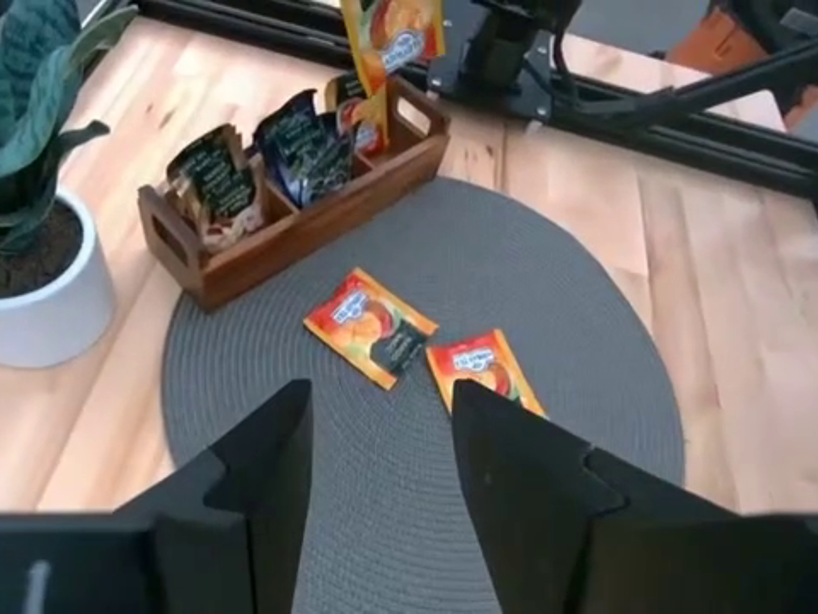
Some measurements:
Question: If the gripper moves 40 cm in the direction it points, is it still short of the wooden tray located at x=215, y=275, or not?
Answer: No.

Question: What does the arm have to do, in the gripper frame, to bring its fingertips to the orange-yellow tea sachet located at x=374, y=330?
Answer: 1.6 cm to the right, then 9.1 cm down, then 27.0 cm forward.

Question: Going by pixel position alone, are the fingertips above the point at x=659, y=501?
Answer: Yes.

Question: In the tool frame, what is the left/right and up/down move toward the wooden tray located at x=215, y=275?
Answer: 8.8 cm to the left, then 4.4 cm down.

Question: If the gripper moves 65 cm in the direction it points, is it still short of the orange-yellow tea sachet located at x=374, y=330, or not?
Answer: No.

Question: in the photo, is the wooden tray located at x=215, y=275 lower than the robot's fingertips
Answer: No.

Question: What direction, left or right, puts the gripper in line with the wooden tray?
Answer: left

